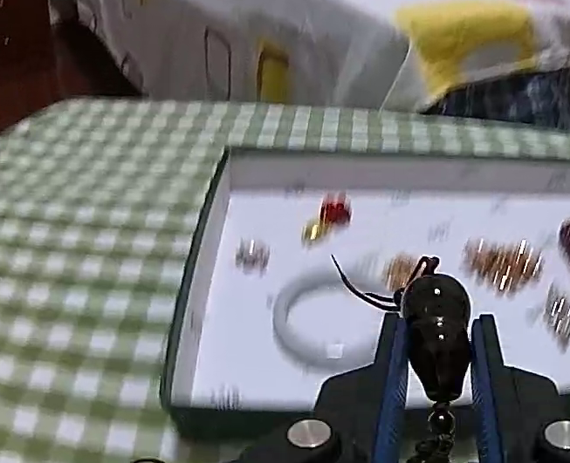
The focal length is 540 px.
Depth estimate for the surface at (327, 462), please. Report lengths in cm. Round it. 8 cm.
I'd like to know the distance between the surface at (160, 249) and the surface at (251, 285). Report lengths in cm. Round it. 7 cm.
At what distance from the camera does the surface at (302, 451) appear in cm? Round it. 8 cm.
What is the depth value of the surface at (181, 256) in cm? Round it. 35 cm.
